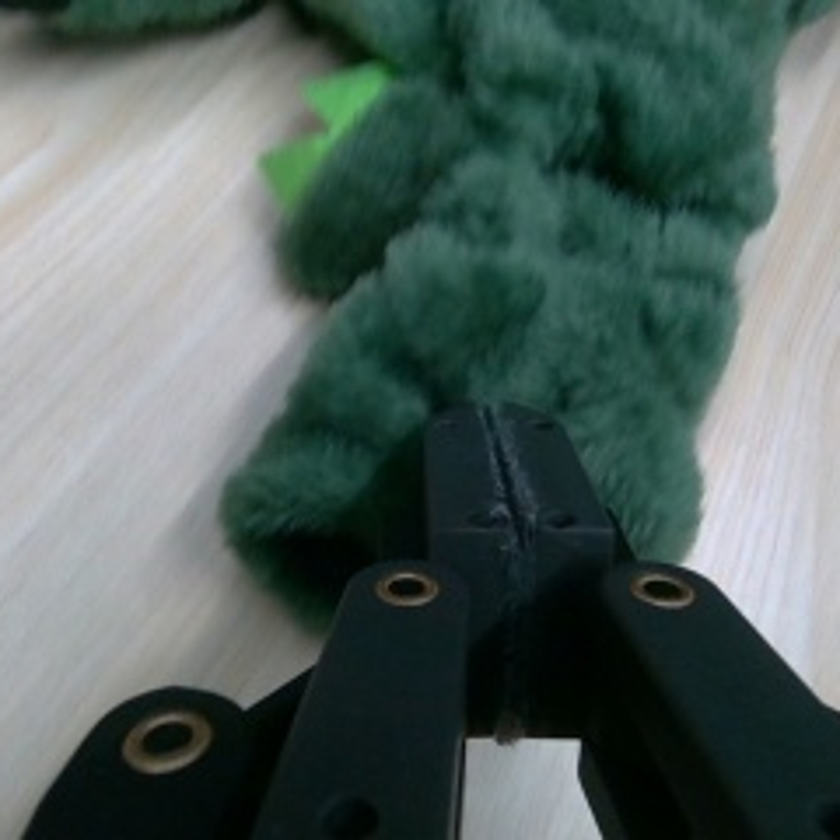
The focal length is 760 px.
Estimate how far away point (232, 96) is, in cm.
14.7
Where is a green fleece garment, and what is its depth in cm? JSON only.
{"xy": [498, 299], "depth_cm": 9.8}
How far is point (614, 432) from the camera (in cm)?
10.1
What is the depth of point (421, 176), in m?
0.114
